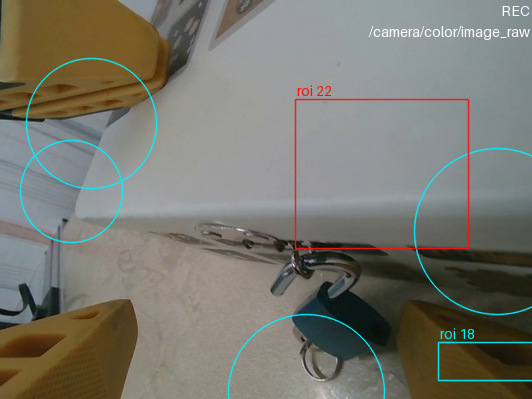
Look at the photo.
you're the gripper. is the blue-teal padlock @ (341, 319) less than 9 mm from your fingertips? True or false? False.
